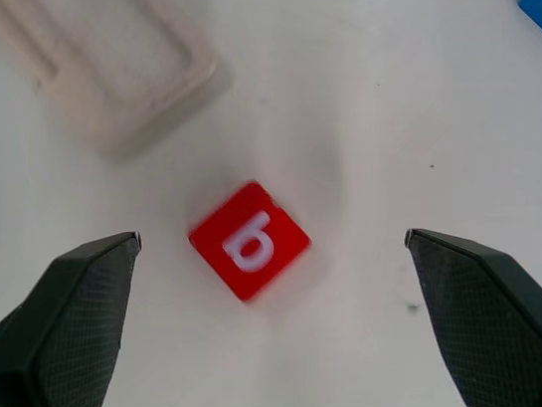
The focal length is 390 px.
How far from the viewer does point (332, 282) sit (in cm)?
16.7

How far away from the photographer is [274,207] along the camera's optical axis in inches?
6.13

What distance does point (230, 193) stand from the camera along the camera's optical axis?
17.3 centimetres

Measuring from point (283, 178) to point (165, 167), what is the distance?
5.3cm

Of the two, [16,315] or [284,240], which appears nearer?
[16,315]

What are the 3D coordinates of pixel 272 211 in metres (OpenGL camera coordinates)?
(0.001, -0.003, -0.155)

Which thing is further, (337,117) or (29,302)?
(337,117)

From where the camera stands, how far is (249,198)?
15.6 cm

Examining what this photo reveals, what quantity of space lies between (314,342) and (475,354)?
9.3 centimetres

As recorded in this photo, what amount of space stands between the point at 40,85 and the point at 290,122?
0.380 ft

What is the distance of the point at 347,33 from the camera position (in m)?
0.20

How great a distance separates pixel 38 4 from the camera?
0.582 feet

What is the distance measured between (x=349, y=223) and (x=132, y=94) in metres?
0.11

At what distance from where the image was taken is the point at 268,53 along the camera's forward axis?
0.19 metres

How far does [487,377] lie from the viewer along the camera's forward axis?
0.07 m

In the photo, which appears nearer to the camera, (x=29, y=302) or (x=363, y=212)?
(x=29, y=302)

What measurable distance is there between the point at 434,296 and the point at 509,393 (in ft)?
0.09

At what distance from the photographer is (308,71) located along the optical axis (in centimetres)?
19.2

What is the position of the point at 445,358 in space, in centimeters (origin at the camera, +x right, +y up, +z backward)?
(3.8, -3.4, -8.6)

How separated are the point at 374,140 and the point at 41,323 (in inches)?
6.33

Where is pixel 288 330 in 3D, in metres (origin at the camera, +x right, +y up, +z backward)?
(0.007, -0.052, -0.161)
